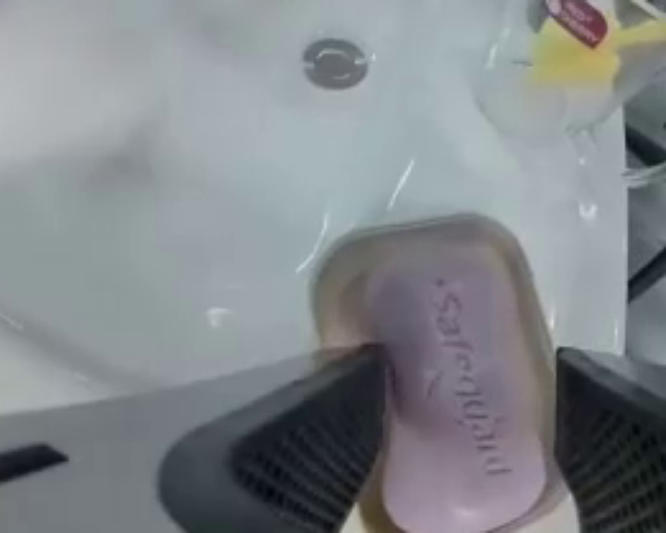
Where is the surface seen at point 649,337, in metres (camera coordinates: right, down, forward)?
(0.649, 0.197, 0.660)

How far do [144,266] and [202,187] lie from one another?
0.07 meters

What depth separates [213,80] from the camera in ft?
0.96

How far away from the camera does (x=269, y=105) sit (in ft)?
0.95

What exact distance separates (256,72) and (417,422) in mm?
281

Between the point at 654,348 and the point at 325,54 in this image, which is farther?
the point at 654,348

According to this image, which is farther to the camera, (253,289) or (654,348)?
(654,348)

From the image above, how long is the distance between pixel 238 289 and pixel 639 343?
2.636 feet

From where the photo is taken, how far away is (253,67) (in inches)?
11.59

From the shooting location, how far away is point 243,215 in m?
0.28

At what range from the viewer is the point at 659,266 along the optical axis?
1.817 ft

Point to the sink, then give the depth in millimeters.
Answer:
(169, 93), 293 millimeters

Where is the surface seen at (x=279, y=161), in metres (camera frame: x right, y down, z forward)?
(-0.041, -0.074, 0.284)

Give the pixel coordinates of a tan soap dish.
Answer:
[338,284]

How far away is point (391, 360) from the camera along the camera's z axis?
113 millimetres

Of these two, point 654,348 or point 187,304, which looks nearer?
point 187,304

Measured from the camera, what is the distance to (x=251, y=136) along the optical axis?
28.8 cm

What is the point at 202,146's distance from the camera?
288 mm

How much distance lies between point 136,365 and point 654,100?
1.16m
